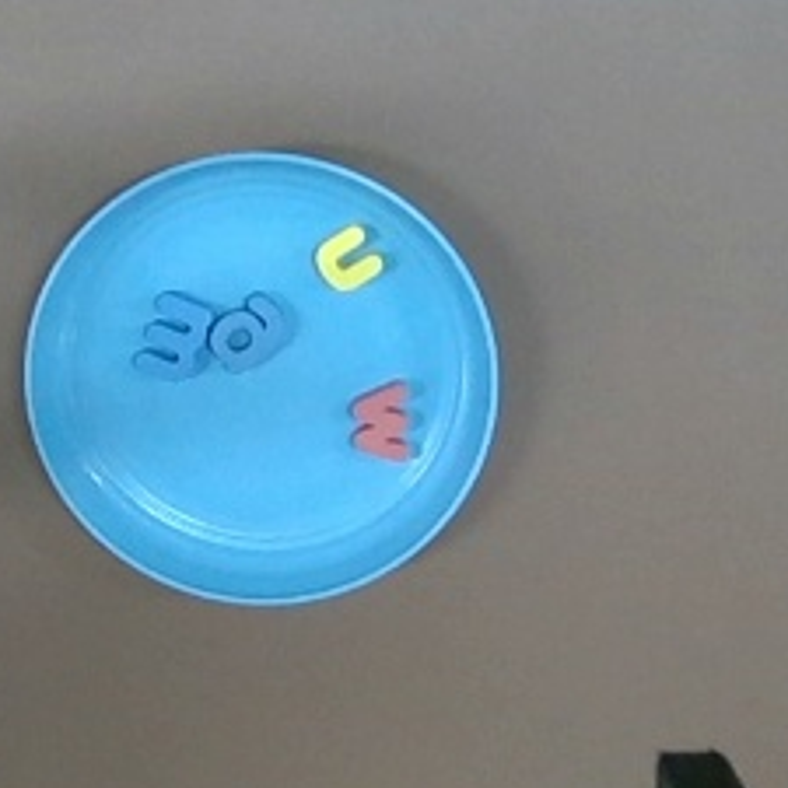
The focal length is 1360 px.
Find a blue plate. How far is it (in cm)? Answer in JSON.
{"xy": [134, 471], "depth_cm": 59.8}
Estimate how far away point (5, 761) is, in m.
0.64
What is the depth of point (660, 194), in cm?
57.2
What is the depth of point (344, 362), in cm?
58.7
